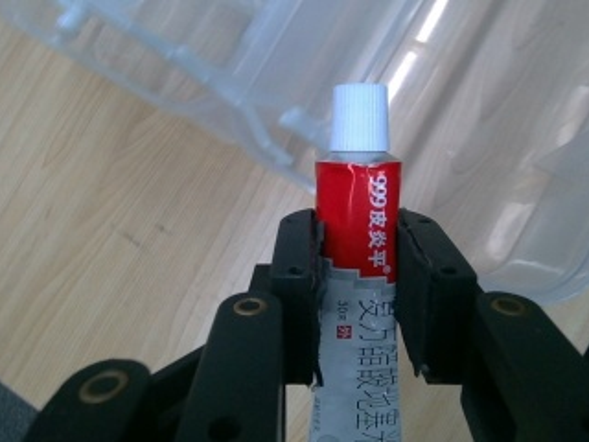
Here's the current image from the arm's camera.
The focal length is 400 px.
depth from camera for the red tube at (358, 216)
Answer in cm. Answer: 9.5 centimeters
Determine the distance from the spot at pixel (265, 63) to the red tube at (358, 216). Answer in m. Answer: 0.248 meters
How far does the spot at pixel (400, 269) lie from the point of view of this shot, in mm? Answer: 94 millimeters
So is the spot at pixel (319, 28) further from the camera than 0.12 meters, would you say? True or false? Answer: true
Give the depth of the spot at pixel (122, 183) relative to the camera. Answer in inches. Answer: 12.6 inches
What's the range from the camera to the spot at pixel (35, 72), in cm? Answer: 34.5 centimeters
